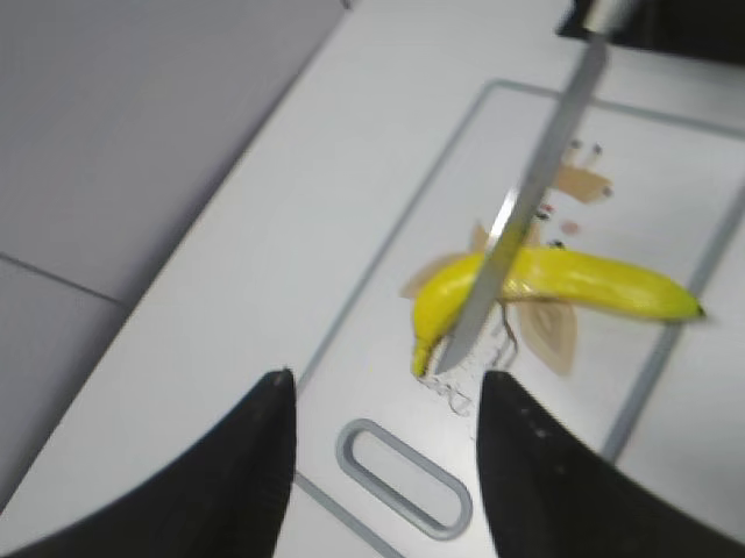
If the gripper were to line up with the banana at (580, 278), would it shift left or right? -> Right
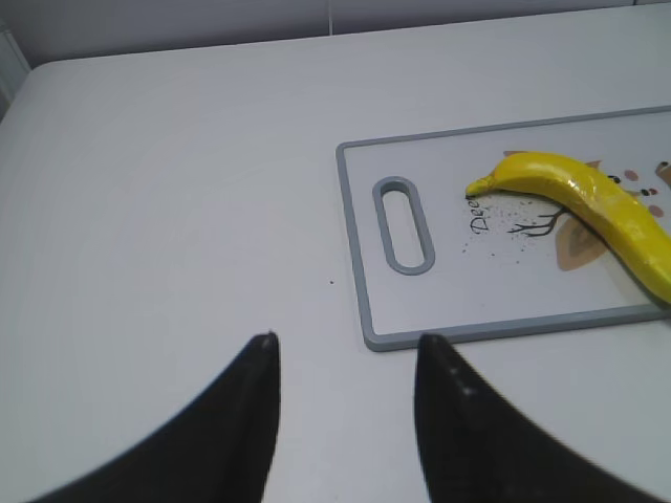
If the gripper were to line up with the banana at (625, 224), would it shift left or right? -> Right
